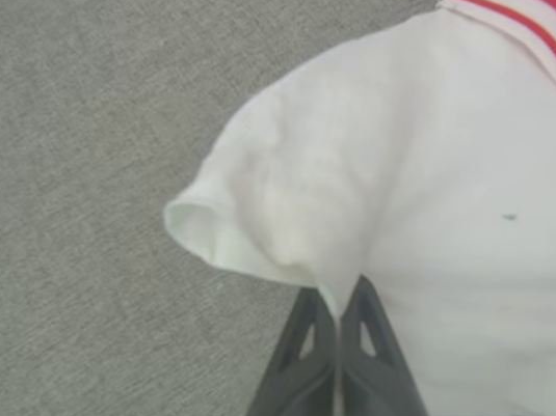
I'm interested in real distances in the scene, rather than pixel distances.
Say how far point <134, 14> is from point <443, 333>.
Answer: 17.6 cm
Say how far point <511, 37> is from point <449, 406>.
Answer: 10.0 cm
Say how far point <344, 68> is from point <510, 172>.
Answer: 4.4 cm
